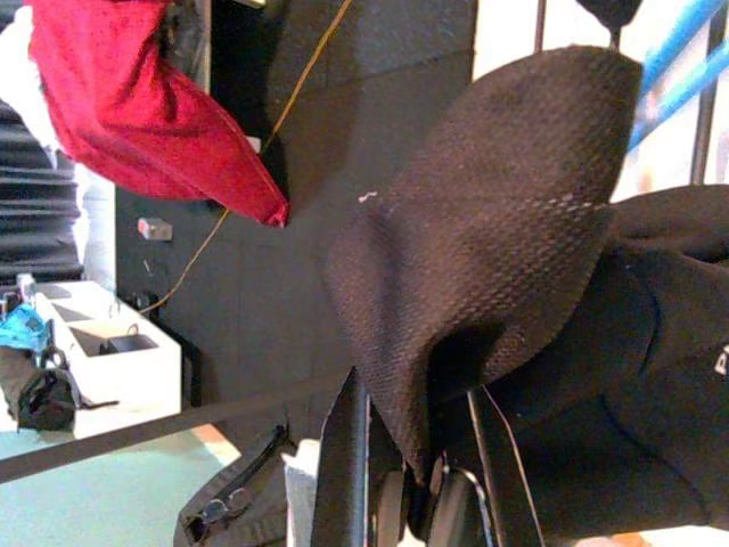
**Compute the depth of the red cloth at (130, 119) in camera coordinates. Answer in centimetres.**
111.6 centimetres

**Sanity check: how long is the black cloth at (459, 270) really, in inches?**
2.2 inches

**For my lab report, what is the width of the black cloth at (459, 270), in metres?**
0.031 metres

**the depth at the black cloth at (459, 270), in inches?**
2.3 inches

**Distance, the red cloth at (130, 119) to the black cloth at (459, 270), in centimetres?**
126.8 centimetres

